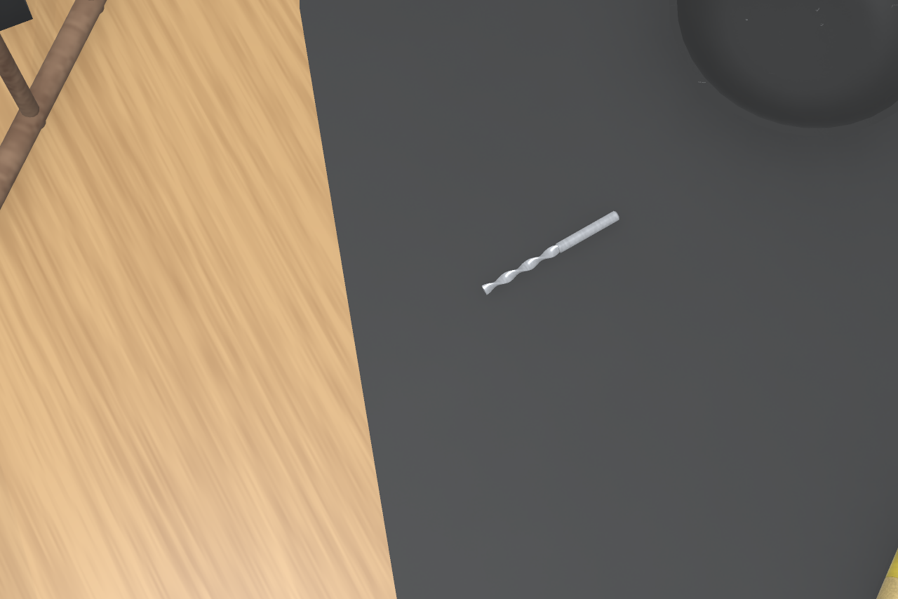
Let me know the depth of the point at (x=846, y=10). I need it in inches.

Close to 25.1 inches.

Estimate the distance between the camera and the point at (x=751, y=105). I need it in inches.

24.3 inches.

What distance separates the point at (x=30, y=219) from the camera (inches)?

Close to 24.1 inches.

What's the camera depth reading for the point at (x=390, y=189) (inches)?

It's 24.3 inches away.

If I'm looking through this camera, how far away is the point at (x=812, y=97) (inches)?

24.6 inches or so.

What's the depth of the point at (x=653, y=359) in this frame (inches)?

It's 23.5 inches away.

